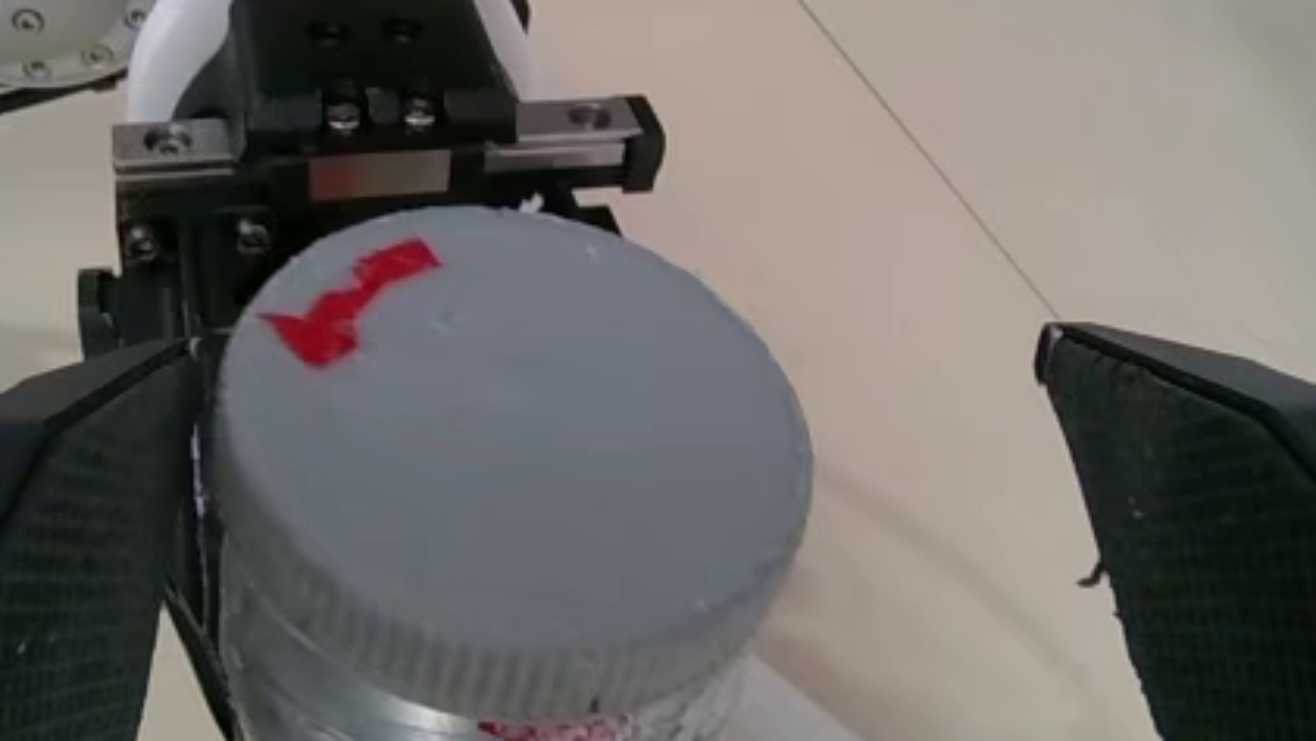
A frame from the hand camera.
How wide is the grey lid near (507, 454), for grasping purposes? Roughly 4.5 centimeters.
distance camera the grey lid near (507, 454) Looks like 9.2 centimeters.
